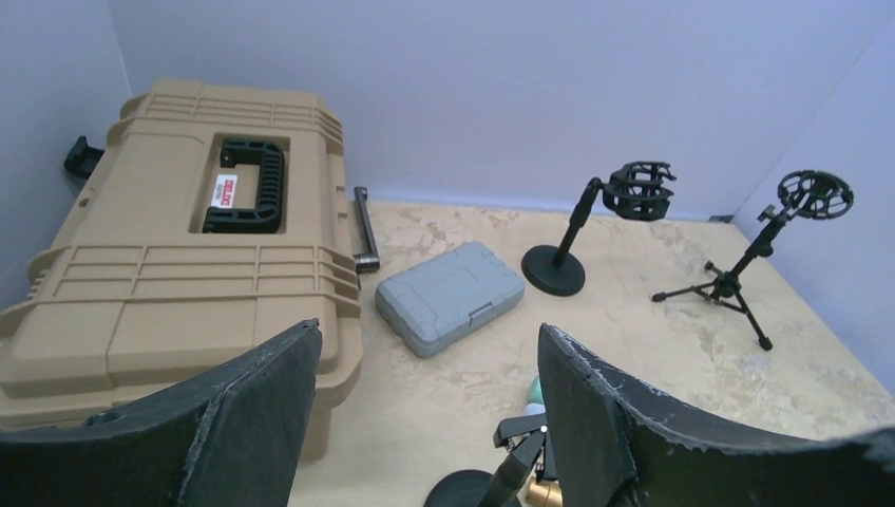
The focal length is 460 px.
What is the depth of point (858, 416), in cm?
67.6
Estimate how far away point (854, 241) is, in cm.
80.9
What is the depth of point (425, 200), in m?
0.85
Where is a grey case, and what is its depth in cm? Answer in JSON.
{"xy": [439, 300], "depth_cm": 60.9}
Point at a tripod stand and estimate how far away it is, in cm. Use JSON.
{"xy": [815, 194], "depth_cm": 67.7}
